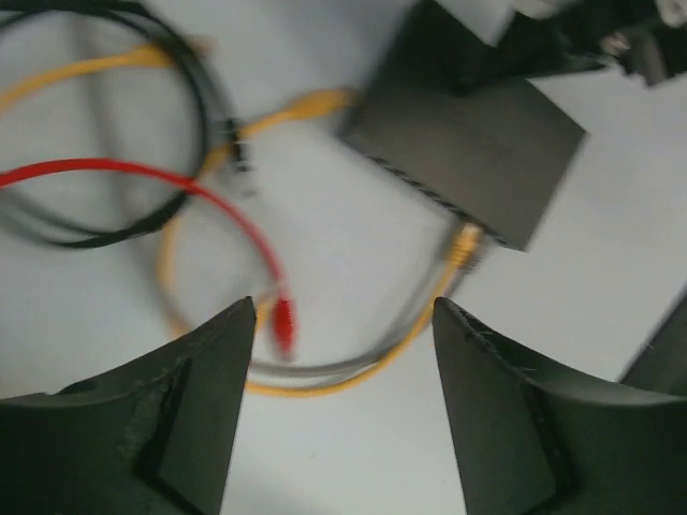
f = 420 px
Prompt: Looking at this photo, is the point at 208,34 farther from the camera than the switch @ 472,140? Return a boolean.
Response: False

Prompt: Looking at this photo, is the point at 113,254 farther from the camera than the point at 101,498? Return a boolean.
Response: True

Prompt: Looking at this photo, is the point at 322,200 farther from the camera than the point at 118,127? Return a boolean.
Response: True

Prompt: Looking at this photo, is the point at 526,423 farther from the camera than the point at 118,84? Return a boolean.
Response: False

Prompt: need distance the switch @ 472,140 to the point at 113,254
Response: Roughly 235 millimetres.

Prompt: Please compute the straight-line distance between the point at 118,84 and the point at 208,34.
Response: Roughly 58 millimetres.

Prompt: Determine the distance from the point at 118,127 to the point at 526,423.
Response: Roughly 249 millimetres.

